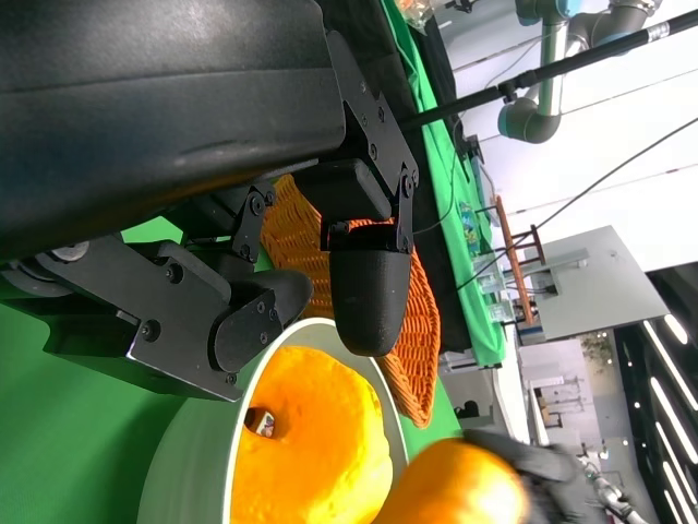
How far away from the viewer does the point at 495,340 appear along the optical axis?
1.075m

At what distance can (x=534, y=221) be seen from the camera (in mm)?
2172

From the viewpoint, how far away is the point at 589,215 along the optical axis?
2.094 m

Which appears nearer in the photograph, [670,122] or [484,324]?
[484,324]

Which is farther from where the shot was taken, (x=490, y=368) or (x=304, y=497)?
(x=490, y=368)

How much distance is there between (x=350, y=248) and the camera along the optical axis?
0.463 feet

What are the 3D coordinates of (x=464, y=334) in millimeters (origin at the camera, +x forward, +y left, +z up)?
(1064, -269, -178)

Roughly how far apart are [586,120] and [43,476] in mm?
2231

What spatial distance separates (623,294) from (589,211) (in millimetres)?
858

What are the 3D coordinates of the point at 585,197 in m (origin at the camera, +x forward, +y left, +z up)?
(2.053, -1.111, 0.320)

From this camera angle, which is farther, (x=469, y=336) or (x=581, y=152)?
(x=581, y=152)

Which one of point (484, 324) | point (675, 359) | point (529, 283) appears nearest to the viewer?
point (484, 324)

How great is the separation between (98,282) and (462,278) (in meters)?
0.967

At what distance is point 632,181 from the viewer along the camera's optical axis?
78.01 inches

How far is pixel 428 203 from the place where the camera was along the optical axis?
0.909 m

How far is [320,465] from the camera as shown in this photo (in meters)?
0.185

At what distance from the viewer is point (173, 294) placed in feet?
0.278

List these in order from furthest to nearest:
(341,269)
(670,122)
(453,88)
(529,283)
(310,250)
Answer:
(670,122) > (529,283) > (453,88) > (310,250) > (341,269)

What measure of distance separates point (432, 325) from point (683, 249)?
7.268 ft

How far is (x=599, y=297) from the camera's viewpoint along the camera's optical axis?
54.71 inches

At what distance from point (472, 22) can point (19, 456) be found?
1.689 metres

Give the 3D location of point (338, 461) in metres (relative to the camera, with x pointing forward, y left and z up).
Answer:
(0.187, 0.008, -0.087)

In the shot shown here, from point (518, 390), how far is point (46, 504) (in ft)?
5.294
